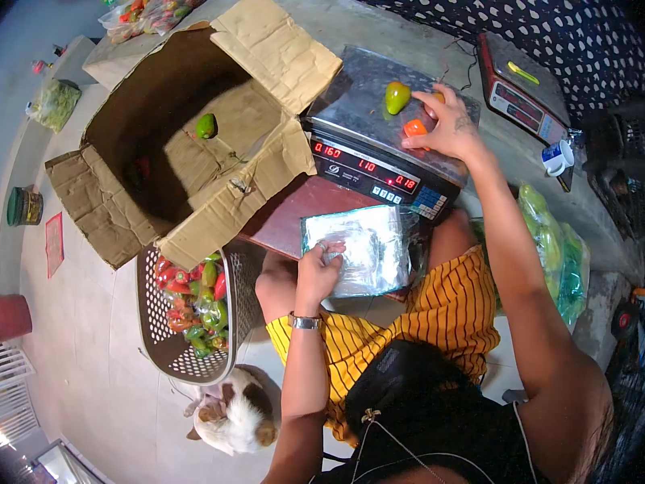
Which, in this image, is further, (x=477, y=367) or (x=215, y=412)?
(x=215, y=412)

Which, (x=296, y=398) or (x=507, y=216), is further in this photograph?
(x=296, y=398)

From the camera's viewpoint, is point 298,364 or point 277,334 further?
point 277,334

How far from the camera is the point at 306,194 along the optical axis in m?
0.529

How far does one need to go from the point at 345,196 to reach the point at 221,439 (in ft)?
2.930

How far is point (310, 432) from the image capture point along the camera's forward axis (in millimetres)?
312

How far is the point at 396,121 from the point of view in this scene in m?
0.426

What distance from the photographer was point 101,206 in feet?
0.940

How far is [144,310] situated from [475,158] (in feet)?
2.776

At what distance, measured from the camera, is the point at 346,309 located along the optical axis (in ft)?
3.354

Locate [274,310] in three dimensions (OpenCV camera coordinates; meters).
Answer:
(-0.094, 0.134, 0.472)

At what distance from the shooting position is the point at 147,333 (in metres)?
0.557

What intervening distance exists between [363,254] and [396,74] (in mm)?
395

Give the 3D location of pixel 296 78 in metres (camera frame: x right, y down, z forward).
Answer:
(-0.041, -0.271, 0.348)

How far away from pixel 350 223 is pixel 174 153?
46.1 cm

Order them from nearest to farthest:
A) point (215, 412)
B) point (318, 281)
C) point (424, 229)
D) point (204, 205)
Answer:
point (204, 205) → point (318, 281) → point (424, 229) → point (215, 412)

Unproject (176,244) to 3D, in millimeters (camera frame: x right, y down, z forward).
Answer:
(-242, 5, 365)

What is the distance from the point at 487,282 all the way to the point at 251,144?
0.593m

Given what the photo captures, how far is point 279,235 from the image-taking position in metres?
0.524

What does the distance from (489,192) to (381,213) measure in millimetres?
246

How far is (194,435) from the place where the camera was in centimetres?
63.7

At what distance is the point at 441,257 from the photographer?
488 mm

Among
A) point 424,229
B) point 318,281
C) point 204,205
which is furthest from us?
point 424,229
